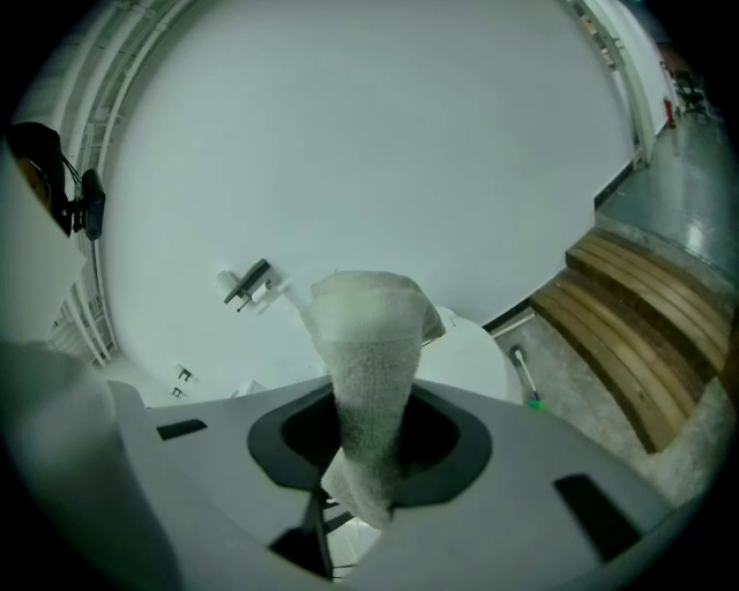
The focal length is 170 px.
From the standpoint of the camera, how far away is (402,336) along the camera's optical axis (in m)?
0.074

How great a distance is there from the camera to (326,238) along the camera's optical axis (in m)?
0.643

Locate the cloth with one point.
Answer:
[371, 371]

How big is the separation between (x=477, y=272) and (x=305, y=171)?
823 mm

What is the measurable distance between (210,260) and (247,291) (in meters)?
0.249

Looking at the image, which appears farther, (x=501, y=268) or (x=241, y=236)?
(x=501, y=268)

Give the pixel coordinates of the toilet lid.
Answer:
(476, 360)

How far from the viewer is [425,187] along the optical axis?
1.847 feet

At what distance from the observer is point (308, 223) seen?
613 mm

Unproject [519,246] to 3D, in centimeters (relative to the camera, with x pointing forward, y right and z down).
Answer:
(66.4, 69.9, -22.4)

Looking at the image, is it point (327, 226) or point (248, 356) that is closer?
point (327, 226)

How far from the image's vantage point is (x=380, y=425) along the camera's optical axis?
73 millimetres

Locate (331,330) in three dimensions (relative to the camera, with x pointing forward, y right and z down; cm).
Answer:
(7.8, -1.8, 1.7)

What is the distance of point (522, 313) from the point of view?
2.718ft

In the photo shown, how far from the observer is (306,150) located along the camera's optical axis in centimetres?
49.1

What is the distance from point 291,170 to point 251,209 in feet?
0.738

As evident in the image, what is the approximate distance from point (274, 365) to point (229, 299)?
0.522 metres

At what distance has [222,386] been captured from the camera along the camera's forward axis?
1.133m

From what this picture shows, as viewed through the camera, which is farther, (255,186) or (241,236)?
(241,236)
